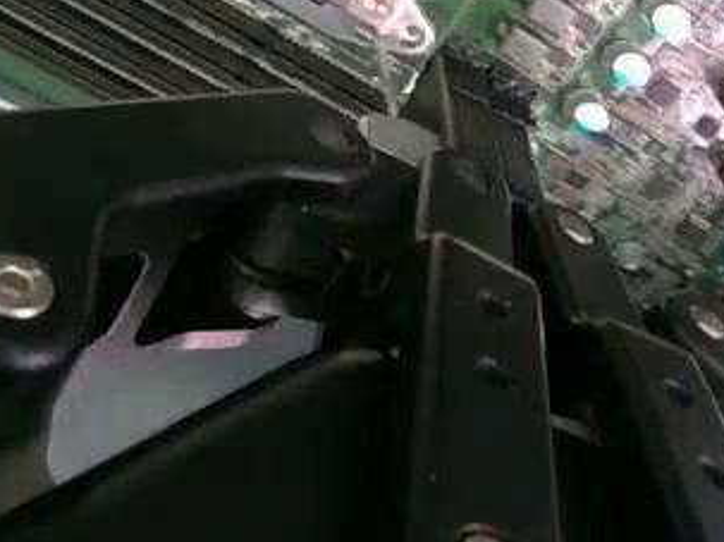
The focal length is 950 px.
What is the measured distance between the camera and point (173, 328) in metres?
0.105

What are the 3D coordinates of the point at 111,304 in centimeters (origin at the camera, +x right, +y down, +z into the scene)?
(-2.5, 0.3, 9.5)

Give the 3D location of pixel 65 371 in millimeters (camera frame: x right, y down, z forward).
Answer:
(-22, 7, 73)

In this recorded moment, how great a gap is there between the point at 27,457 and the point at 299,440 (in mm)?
21

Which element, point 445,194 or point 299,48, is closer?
point 445,194

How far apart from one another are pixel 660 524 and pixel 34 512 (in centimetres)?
4.8

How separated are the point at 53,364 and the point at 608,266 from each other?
71 mm

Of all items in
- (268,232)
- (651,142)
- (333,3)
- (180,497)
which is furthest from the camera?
(651,142)

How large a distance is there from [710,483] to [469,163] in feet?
0.167

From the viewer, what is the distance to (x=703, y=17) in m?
0.210

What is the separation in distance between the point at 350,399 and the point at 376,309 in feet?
0.073

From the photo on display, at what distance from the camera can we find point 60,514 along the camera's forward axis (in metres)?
0.063

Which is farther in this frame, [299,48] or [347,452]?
[299,48]

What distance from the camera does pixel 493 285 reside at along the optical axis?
96mm

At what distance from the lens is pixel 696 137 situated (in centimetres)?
22.8

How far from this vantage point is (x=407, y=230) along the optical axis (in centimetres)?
10.7

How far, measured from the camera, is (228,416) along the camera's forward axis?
0.077m

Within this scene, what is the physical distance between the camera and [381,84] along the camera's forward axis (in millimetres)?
224

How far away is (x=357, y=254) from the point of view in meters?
0.111

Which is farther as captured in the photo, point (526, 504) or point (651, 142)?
point (651, 142)

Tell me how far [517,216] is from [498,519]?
0.061 metres

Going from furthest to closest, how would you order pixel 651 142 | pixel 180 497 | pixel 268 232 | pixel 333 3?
pixel 651 142 > pixel 333 3 > pixel 268 232 > pixel 180 497

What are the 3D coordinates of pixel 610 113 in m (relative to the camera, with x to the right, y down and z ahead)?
(0.060, -0.038, 0.226)
